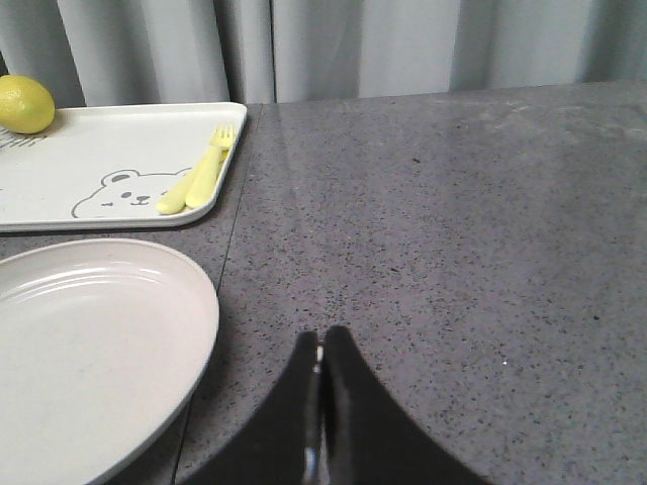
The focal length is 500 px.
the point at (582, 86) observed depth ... 65.7 cm
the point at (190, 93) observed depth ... 66.2 cm
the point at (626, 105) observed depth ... 59.5 cm
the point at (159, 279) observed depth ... 34.3 cm
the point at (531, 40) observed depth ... 65.2 cm
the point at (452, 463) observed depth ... 6.4 cm
